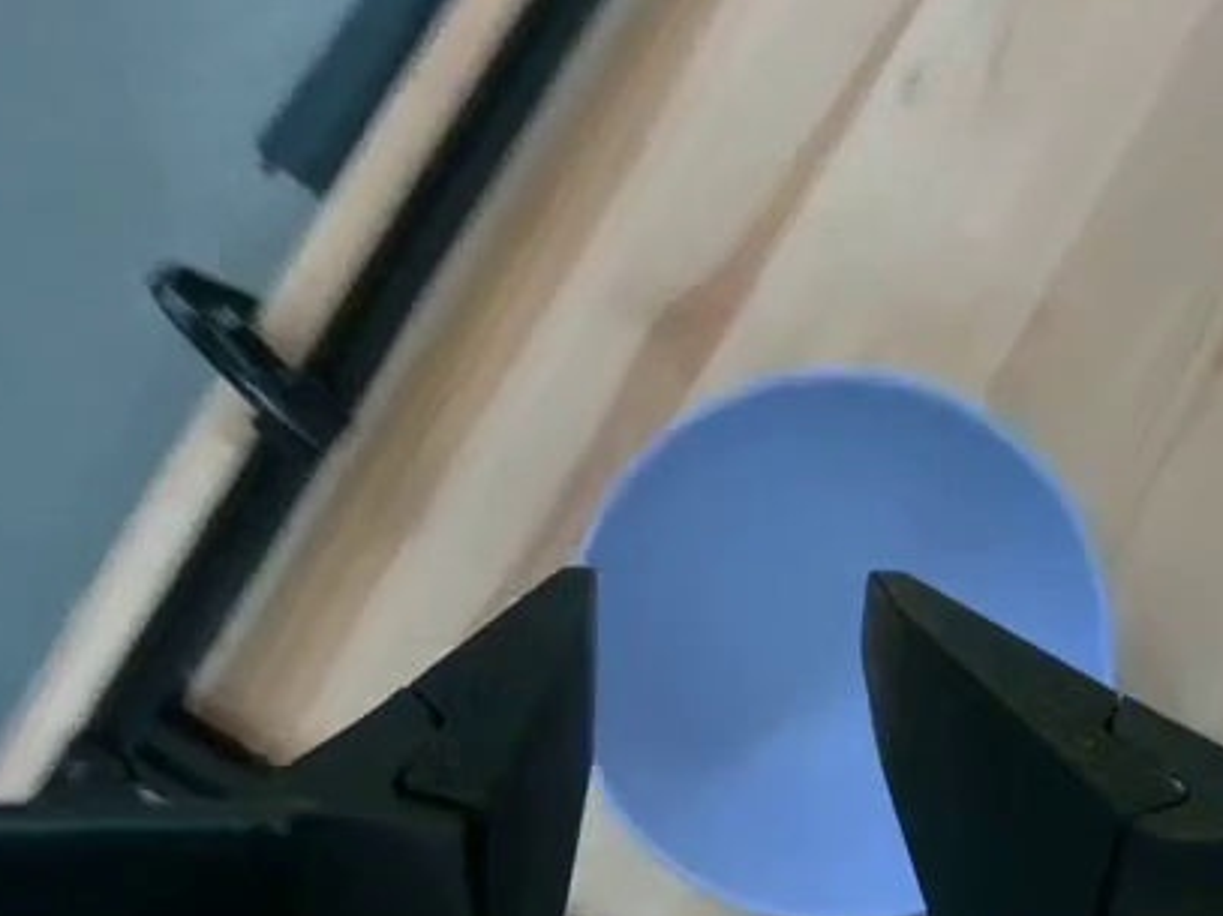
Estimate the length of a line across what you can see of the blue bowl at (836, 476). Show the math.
True size ≈ 15.5 cm
Edge pixels: (647, 843), (994, 425)
Size in the image = √((994 - 647)² + (843 - 425)²) = 543 px
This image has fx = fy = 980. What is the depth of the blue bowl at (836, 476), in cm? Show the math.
Depth = focal length · true size / size in the image = 980 · 15.5 / 543 = 28.0 cm
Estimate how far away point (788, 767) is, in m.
0.311
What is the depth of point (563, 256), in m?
0.339
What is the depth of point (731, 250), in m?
0.340
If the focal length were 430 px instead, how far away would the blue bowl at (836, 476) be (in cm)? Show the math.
Depth = focal length · true size / size in the image = 430 · 15.5 / 543 = 12.3 cm
